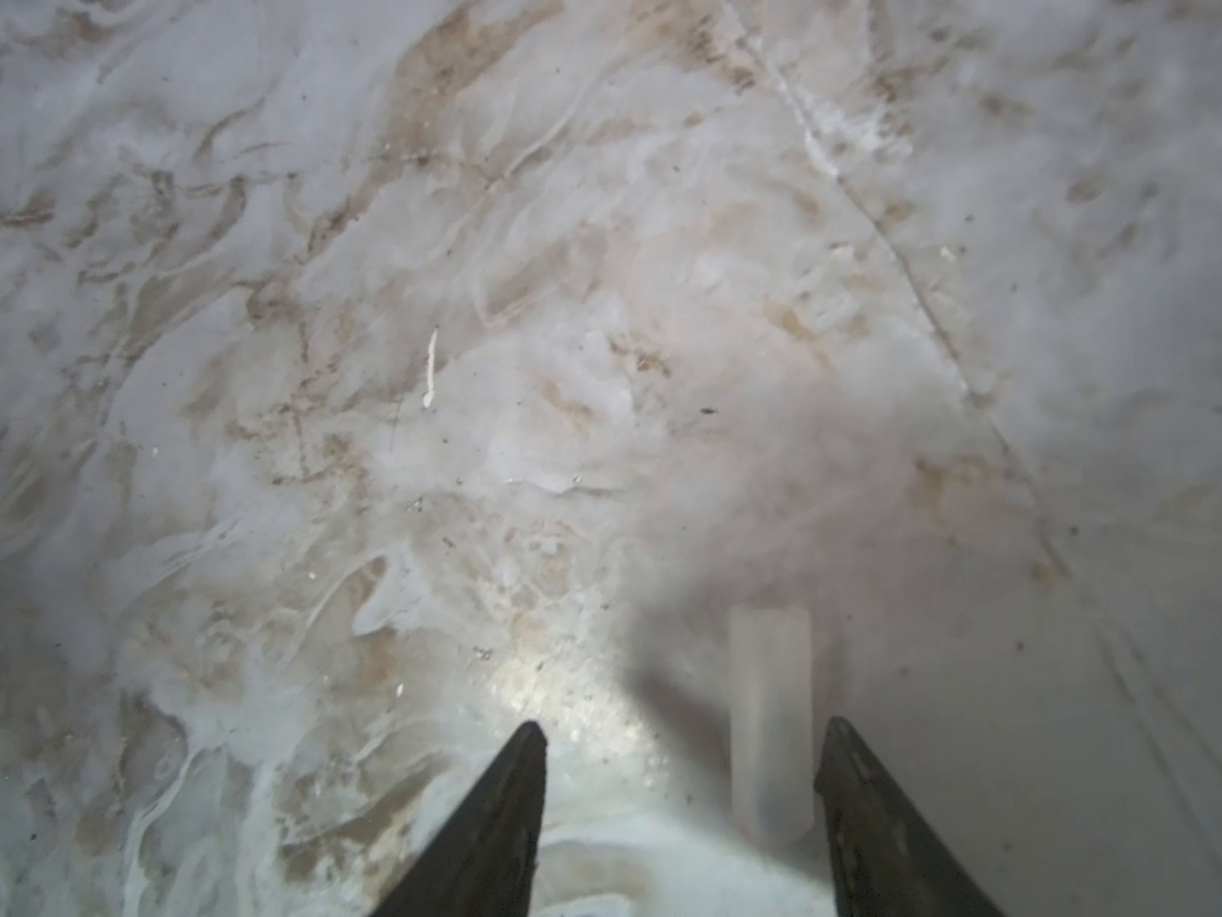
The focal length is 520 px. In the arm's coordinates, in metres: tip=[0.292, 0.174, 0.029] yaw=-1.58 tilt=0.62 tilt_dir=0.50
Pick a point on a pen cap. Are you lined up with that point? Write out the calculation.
Pen cap: pixel (771, 699)
Spot straight below the gripper: (700, 715)
Offset right in the image ≈ 0.015 m
Offset up in the image ≈ 0.005 m
Image right, in the arm's axes = (cos(yaw), sin(yaw)) = (cos(-1.58), sin(-1.58)) = (-0.009, -1.000)
Image up, in the arm's axes = (-sin(yaw), cos(yaw)) = (1.000, -0.009)
Move = offset right * image right + offset up * image up = 0.015 * (-0.009, -1.000) + 0.005 * (1.000, -0.009) = (0.005, -0.015) m
New position = tip + move = (0.292, 0.174) + (0.005, -0.015) = (0.297, 0.159) m
Length of the move = sqrt(0.005^2 + (-0.015)^2) = 0.016 m
Lined up (within 0.02 m)? 0.016 < 0.02, so yes
